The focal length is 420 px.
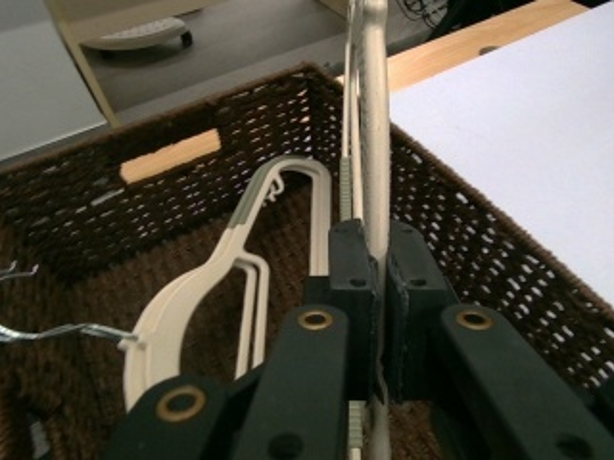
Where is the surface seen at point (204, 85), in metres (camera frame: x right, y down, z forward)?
(-0.391, -0.555, 1.613)

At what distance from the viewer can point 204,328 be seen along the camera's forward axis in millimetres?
325

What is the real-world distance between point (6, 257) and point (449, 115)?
0.442m

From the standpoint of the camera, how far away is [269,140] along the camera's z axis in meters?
0.375

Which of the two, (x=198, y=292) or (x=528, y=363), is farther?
(x=198, y=292)

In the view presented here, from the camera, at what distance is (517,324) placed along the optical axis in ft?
0.823

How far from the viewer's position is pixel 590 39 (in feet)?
1.897

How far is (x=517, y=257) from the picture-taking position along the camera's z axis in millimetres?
227

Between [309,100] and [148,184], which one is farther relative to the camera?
[309,100]

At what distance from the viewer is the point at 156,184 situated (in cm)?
34.3

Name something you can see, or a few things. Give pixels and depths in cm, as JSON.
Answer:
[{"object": "metal hook", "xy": [2, 332], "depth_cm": 20.9}]

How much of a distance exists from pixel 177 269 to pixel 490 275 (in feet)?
0.811

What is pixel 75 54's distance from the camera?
4.044 feet

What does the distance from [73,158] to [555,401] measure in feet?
1.039

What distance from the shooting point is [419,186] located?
0.282 m

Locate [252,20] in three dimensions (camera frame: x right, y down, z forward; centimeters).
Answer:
(-25.0, -97.1, 193.0)

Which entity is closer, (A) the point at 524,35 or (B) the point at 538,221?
(B) the point at 538,221

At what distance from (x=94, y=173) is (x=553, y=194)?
40.7 cm
